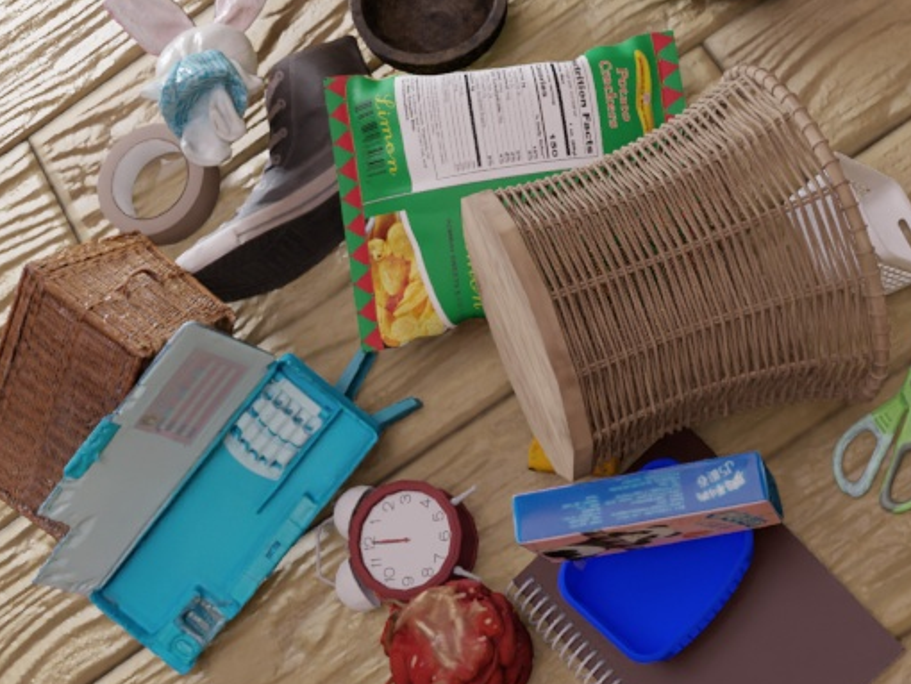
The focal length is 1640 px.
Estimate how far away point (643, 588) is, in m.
1.035
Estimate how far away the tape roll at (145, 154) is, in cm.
130.3
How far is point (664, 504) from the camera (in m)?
0.988
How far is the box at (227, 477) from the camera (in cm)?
114.8
